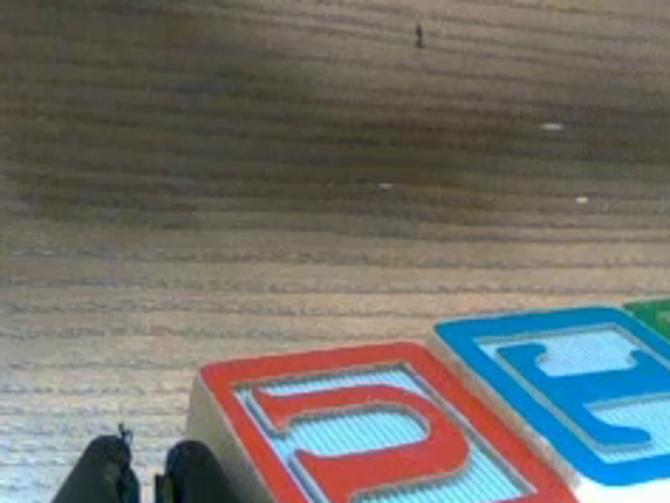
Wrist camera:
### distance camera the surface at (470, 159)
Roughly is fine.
Close to 20 cm.

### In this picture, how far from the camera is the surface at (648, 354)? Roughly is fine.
About 13 cm.

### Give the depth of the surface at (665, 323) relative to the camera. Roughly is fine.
Estimated at 14 cm.

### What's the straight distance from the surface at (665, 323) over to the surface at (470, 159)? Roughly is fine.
Somewhere around 7 cm.

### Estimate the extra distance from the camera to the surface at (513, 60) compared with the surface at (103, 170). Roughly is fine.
Looks like 5 cm.

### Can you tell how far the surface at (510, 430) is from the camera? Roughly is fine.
The depth is 11 cm.

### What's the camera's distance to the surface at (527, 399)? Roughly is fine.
It's 12 cm away.

